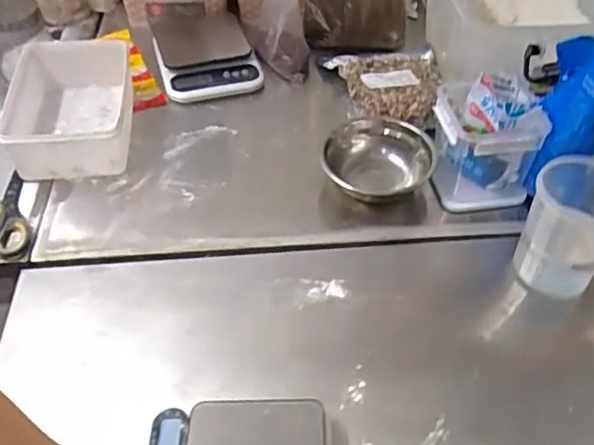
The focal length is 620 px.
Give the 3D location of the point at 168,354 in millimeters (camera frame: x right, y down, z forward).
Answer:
(-136, 141, 667)

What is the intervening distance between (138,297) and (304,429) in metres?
0.259

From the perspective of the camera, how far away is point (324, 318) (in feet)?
2.236

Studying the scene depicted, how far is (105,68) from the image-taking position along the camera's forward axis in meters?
0.936

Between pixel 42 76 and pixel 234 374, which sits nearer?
pixel 234 374

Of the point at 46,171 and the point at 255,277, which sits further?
the point at 46,171

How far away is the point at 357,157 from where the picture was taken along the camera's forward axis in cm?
83.2

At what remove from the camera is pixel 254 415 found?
56.9cm

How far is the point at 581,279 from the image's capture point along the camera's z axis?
0.663m

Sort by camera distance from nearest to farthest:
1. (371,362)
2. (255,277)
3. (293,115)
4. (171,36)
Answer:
1. (371,362)
2. (255,277)
3. (293,115)
4. (171,36)

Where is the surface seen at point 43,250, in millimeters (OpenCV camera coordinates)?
(-298, 33, 748)

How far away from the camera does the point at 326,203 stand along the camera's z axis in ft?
2.581

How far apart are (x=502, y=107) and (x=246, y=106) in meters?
0.399

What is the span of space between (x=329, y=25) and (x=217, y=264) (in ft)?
1.548

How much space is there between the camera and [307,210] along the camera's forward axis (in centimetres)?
77.9

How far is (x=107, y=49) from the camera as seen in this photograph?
3.040 ft

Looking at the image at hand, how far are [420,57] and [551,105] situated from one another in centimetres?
26.1

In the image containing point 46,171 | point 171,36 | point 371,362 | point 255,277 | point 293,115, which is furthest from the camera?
point 171,36

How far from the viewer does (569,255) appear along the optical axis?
636 millimetres

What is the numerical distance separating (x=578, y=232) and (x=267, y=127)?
462 mm

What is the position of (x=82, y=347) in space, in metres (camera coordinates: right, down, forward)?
(-0.229, 0.134, 0.673)

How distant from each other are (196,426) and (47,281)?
0.902 feet

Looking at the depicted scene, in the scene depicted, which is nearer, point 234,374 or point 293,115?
point 234,374
